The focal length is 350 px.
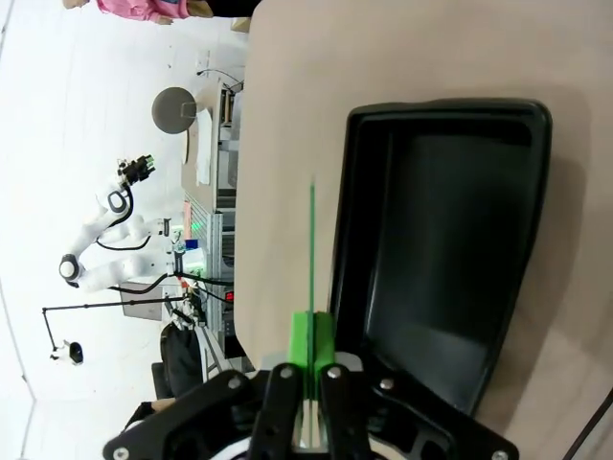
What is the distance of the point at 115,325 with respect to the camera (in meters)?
2.673

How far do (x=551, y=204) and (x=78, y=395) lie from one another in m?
3.767

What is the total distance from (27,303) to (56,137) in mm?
1487

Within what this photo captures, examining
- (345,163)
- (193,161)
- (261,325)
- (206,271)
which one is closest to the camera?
(345,163)

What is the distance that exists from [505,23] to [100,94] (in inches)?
121.42

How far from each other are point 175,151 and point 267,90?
2601mm

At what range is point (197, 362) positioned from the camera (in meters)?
1.595

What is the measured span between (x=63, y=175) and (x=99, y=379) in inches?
74.89

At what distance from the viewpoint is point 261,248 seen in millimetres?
475

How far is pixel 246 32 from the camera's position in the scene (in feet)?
8.911

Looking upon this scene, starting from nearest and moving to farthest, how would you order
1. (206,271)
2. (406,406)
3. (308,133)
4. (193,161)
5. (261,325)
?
(406,406) → (308,133) → (261,325) → (206,271) → (193,161)

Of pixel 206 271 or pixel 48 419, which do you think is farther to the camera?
pixel 48 419

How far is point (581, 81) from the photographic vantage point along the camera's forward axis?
105 mm

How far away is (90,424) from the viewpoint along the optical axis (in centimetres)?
256.8

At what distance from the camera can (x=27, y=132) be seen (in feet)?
6.844

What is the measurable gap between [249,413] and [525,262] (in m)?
0.118

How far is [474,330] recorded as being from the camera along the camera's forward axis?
0.554ft

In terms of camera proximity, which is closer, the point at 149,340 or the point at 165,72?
the point at 165,72

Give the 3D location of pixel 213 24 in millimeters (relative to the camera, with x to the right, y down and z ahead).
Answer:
(-861, -1987, 2651)

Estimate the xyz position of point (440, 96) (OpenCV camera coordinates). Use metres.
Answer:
(0.081, -0.087, 0.184)

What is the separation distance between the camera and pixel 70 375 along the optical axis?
2.552 m

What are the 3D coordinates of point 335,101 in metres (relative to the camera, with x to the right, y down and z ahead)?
(0.026, -0.123, 0.288)

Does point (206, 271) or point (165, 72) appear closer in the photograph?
point (206, 271)
